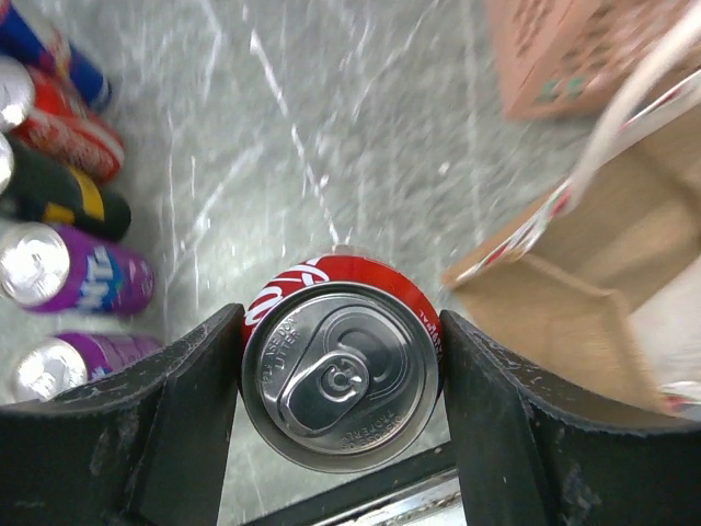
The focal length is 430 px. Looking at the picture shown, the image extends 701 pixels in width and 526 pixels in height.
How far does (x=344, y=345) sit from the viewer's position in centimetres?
11.7

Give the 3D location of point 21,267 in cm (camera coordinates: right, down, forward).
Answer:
(-21.9, 0.1, 28.3)

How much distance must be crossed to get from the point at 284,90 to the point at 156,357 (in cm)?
37.4

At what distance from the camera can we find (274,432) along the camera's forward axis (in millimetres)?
120

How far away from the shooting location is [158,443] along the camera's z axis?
76 millimetres

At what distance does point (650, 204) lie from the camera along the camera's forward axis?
37.7cm

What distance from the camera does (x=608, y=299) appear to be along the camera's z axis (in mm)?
229

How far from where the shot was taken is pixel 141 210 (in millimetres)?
407

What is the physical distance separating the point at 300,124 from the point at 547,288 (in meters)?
0.272

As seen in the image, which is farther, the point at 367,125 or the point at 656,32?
the point at 367,125

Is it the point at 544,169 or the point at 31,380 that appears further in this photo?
the point at 544,169

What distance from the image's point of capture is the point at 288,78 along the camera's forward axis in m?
0.420

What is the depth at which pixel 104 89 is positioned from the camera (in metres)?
0.414

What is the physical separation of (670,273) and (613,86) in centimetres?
16.9

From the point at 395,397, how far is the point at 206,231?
0.325 meters

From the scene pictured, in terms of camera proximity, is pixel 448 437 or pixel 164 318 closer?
pixel 448 437

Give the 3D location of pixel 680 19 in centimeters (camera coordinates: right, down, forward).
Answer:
(22.4, -16.6, 28.7)

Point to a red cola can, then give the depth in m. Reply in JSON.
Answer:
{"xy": [342, 378], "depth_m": 0.116}
